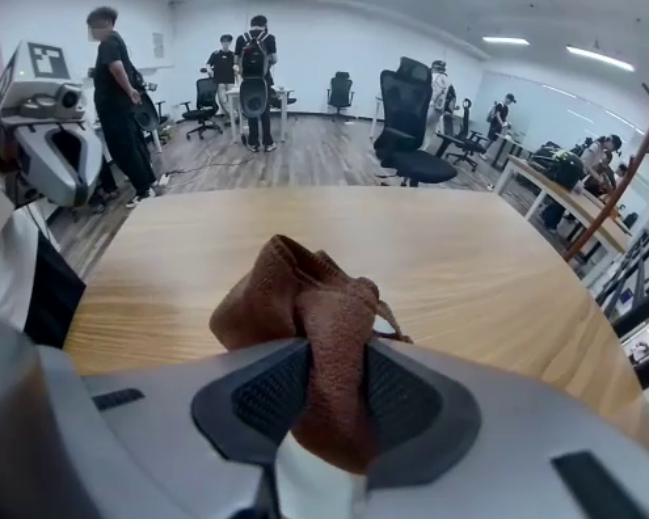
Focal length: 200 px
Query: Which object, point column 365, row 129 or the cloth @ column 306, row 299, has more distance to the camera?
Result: Point column 365, row 129.
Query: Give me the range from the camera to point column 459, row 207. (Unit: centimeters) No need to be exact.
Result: 33 cm.
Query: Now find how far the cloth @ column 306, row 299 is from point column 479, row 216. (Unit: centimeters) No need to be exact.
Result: 39 cm.
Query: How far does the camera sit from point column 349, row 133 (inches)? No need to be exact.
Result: 138 in.
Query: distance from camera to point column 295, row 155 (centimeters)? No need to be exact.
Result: 254 cm.
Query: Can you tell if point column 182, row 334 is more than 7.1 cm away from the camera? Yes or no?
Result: Yes.
